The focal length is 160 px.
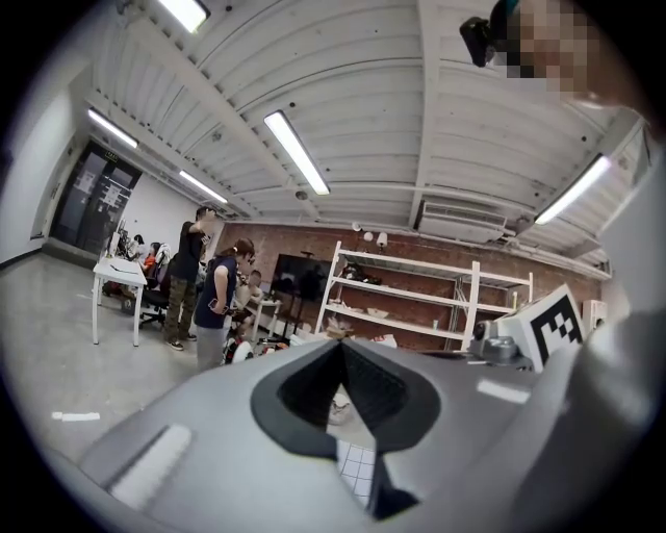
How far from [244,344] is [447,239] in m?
3.18

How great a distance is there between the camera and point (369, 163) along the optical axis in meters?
1.79

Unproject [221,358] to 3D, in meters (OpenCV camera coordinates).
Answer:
(-0.980, 0.798, 1.046)

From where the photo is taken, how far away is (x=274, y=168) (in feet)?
6.69

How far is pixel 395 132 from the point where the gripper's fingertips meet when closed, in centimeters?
192.8

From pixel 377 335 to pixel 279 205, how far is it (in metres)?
3.50

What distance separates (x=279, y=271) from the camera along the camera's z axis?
9.343 feet

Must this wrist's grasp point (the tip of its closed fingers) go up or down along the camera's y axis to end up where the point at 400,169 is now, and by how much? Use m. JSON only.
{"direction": "up", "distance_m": 1.279}

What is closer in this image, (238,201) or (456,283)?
(456,283)

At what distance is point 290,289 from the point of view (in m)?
2.68

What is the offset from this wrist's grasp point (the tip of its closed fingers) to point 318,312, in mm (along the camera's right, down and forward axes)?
(-328, 841, 2759)

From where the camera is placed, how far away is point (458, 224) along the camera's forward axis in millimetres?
1928

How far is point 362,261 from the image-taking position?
2607mm

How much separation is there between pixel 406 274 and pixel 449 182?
5.102ft

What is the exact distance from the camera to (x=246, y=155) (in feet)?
6.62

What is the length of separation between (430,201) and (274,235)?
339.3 cm

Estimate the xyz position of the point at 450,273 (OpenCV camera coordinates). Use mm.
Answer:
(1607, 112, 1932)

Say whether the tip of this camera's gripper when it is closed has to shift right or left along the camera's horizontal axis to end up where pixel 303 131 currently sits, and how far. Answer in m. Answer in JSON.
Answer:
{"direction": "left", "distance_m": 0.393}

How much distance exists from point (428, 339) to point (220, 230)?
6295mm

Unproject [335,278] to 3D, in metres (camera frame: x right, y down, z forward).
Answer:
(-0.006, 0.190, 2.258)

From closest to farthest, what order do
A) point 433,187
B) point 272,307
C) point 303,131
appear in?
point 303,131
point 433,187
point 272,307

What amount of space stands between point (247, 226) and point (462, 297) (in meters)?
5.29

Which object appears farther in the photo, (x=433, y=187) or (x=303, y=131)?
(x=433, y=187)

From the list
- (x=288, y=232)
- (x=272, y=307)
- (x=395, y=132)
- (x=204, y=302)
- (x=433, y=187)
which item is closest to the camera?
(x=204, y=302)

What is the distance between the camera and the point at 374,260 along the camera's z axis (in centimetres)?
236.9

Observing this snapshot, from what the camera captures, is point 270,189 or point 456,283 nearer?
point 456,283

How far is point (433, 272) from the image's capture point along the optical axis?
2.11 meters
